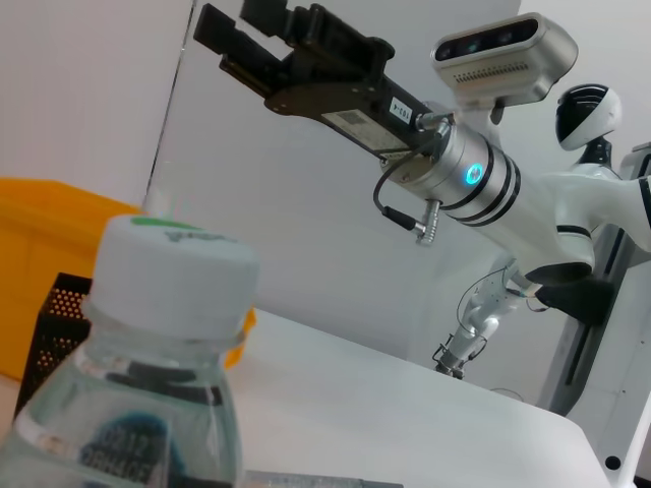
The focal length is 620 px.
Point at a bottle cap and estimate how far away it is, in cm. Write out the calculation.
Position in the image: (174, 268)
Endpoints: (96, 263), (252, 296)
Apparent span = √((252 - 96)² + (296 - 263)²) = 159 px
True span ≈ 3.1 cm
Depth = focal length × true span / apparent span = 620 × 3.1 / 159 = 12.1 cm
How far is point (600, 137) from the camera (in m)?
1.919
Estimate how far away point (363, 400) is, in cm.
57.4
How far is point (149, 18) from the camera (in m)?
0.732
